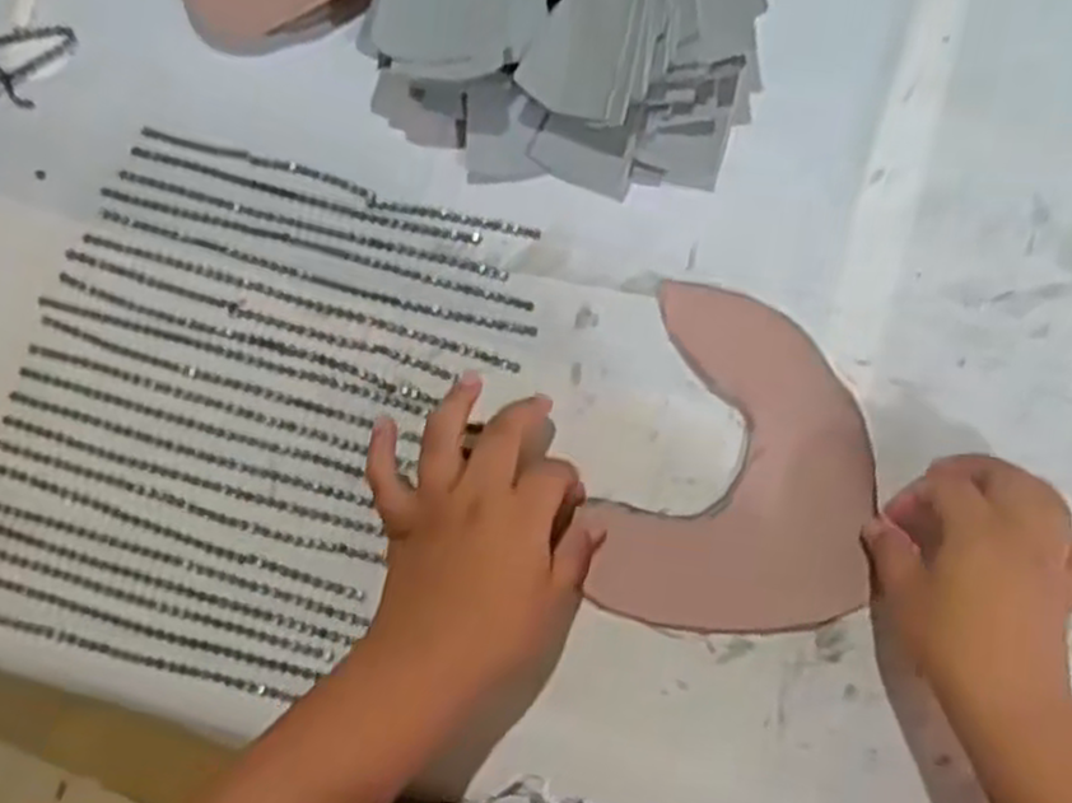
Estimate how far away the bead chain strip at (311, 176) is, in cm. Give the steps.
Endpoints: (146, 142), (539, 240)
Physical size: about 21.1 cm
Size in pixels = sqrt((539 - 146)^2 + (240 - 142)^2) = 405 px
Focal length: about 960 px
Distance = focal length * physical size / size in pixels = 960 * 21.1 / 405 = 50.0 cm
